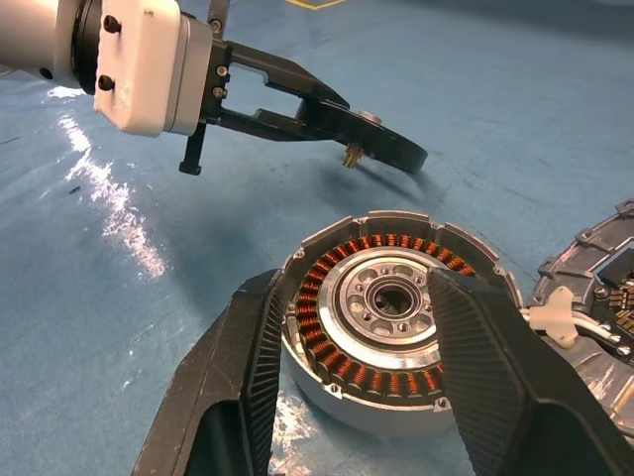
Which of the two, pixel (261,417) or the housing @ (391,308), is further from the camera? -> The housing @ (391,308), by depth.
